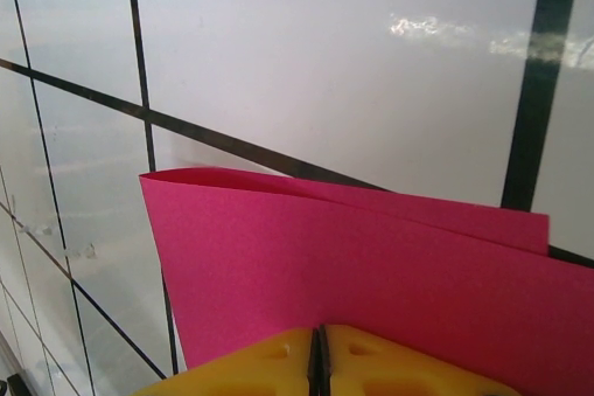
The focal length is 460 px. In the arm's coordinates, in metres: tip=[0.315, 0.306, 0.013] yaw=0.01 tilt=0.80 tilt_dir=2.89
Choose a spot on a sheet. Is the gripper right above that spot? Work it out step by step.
Sheet: pixel (404, 269)
Going straight down, the gripper lands at: (329, 344)
Error right in the image ≈ 0.018 m
Error up in the image ≈ 0.025 m
Image right, in the arm's axes = (cos(yaw), sin(yaw)) = (cos(0.01), sin(0.01)) = (1.000, 0.010)
Image up, in the arm's axes = (-sin(yaw), cos(yaw)) = (-0.010, 1.000)
Move = error right × image right + error up × image up = 0.018 × (1.000, 0.010) + 0.025 × (-0.010, 1.000) = (0.018, 0.025) m
Target = tip + move = (0.315, 0.306) + (0.018, 0.025) = (0.333, 0.331) m
Distance to move = √(0.018² + 0.025²) = 0.031 m
Lined up (within 0.02 m)? 0.031 ≥ 0.02, so no
